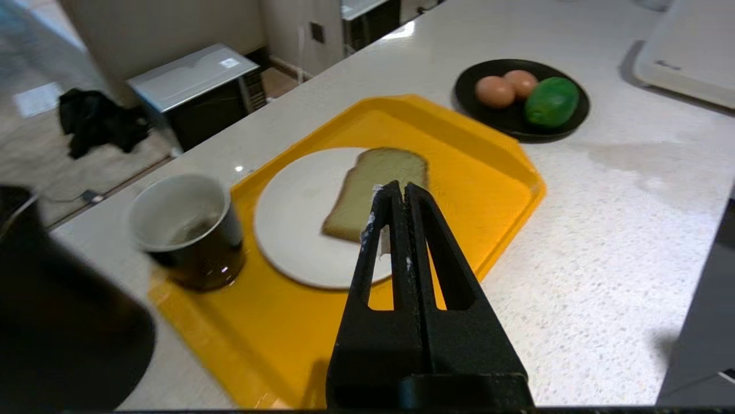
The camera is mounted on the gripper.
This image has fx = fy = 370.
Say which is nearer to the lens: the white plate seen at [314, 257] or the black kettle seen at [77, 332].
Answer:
The closer one is the black kettle.
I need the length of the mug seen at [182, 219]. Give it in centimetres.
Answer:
Around 11.7 centimetres, longest side.
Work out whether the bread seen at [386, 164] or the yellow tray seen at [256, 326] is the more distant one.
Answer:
The bread lies farther out.
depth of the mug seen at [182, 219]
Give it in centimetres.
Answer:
I'd say 38.4 centimetres.
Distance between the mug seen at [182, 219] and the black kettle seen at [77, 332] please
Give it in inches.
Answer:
Just about 5.6 inches.
